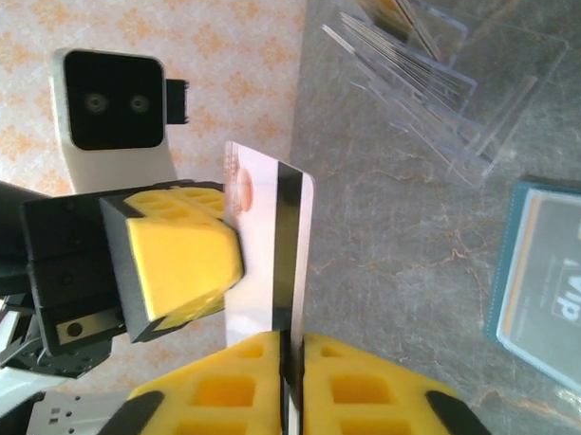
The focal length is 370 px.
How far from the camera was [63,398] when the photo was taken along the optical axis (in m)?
0.42

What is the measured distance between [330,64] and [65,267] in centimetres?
45.7

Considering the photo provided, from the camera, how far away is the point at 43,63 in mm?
602

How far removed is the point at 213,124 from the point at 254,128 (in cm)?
8.1

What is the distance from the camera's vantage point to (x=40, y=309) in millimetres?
151

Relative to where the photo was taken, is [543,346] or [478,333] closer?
[543,346]

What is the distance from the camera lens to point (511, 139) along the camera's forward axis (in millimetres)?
234

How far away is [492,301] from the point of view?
0.24m

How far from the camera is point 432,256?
0.30m

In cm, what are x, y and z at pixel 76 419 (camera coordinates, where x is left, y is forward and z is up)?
(23.7, 41.2, -22.4)

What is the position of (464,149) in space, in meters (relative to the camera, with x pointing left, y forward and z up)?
(-0.129, 0.272, 0.051)

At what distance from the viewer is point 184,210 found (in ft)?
0.44

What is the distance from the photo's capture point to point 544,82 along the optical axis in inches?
8.41

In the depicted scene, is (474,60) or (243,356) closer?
(243,356)

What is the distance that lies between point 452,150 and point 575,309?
0.463 feet

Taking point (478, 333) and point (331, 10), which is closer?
point (478, 333)

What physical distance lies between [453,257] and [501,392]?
9.4cm

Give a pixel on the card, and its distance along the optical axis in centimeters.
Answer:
(271, 233), 9.3 centimeters
